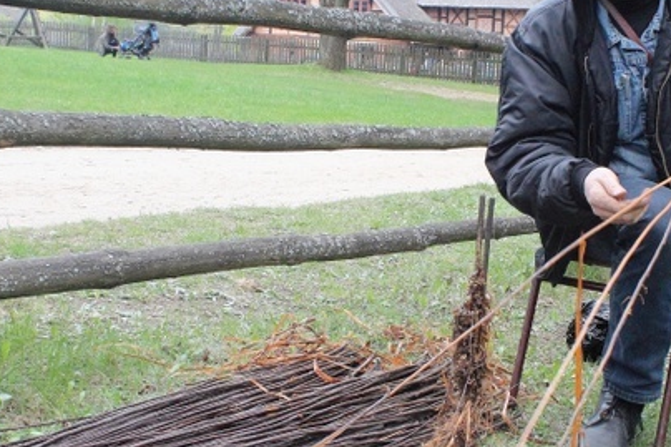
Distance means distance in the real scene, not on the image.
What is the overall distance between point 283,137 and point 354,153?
6698 mm

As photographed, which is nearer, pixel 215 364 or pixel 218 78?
pixel 215 364

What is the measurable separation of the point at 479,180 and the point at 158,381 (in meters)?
6.56

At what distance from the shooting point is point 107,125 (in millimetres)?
3256

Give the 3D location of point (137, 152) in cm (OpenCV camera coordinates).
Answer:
(-175, -63, 884)

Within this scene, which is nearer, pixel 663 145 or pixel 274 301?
pixel 663 145

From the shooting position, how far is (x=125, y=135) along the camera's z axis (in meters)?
3.29

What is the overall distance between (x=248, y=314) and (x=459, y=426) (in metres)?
1.51

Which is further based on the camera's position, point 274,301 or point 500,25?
point 500,25

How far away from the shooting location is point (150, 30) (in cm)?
3222

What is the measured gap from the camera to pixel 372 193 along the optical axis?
766 centimetres

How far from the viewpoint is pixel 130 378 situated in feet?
10.2

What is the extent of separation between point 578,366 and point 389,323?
5.18 ft

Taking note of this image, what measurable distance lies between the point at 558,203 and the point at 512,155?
0.80ft

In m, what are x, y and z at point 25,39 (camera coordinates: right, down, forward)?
(-9.85, -5.87, 32.18)

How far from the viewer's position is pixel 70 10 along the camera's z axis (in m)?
3.06

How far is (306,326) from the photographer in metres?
3.42

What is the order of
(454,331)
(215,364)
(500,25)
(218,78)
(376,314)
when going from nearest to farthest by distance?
1. (454,331)
2. (215,364)
3. (376,314)
4. (218,78)
5. (500,25)

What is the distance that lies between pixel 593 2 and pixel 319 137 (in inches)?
55.3

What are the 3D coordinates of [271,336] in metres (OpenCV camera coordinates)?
(-0.22, 0.38, 3.38)

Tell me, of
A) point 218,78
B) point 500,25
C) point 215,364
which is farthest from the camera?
point 500,25

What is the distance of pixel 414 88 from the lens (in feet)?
91.5

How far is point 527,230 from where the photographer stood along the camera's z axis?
188 inches
